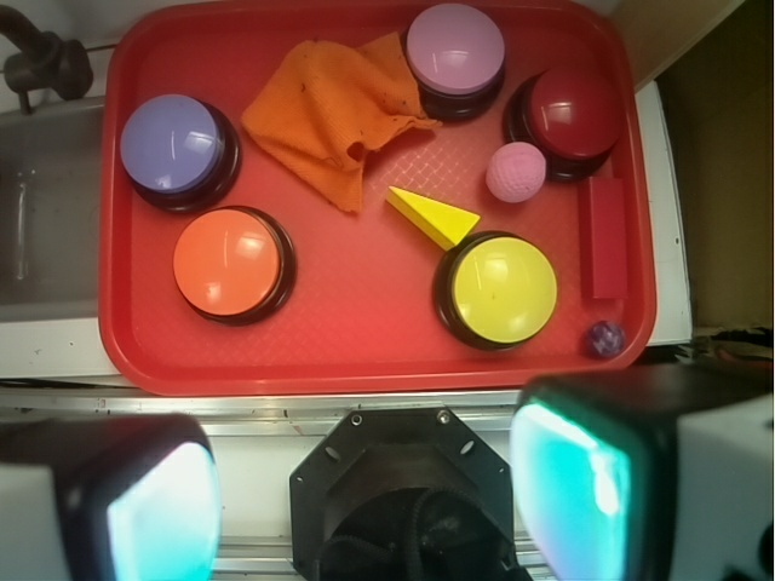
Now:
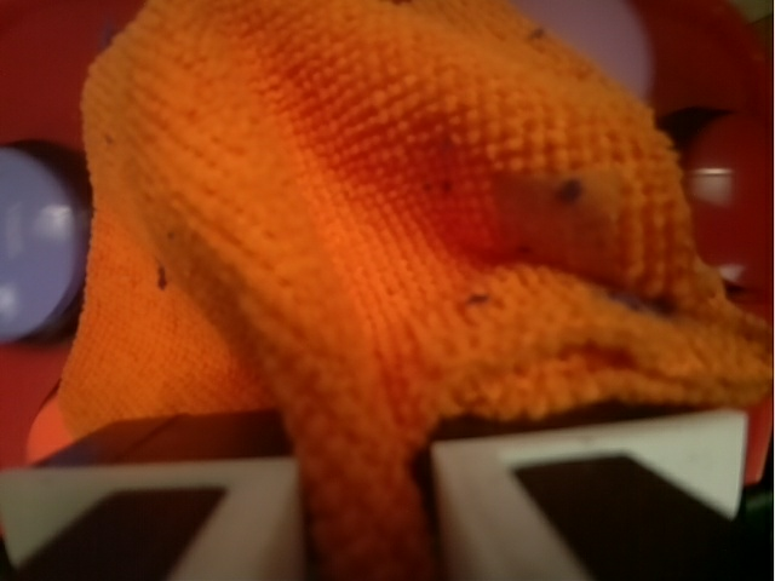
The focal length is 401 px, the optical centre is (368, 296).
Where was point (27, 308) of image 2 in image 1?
[189, 180]
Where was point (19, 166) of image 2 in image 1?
[193, 108]
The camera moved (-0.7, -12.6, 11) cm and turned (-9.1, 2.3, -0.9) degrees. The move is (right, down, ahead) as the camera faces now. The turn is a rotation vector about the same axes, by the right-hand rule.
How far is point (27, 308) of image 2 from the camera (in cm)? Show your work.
Match in image 1: (189, 180)
Lens distortion: too large to triangulate
Depth ≈ 13.5 cm
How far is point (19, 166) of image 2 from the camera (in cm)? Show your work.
Match in image 1: (193, 108)
Lens distortion: too large to triangulate
Depth ≈ 12.6 cm
